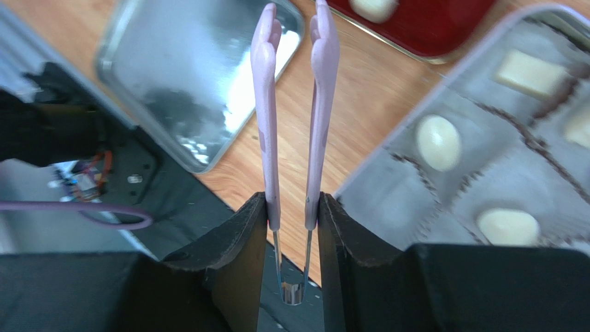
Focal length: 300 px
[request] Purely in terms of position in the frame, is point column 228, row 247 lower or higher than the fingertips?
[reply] Lower
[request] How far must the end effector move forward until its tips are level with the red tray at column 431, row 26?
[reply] About 13.7 cm
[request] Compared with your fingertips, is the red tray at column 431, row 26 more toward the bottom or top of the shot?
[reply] Top
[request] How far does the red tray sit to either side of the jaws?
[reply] 10.4 cm right
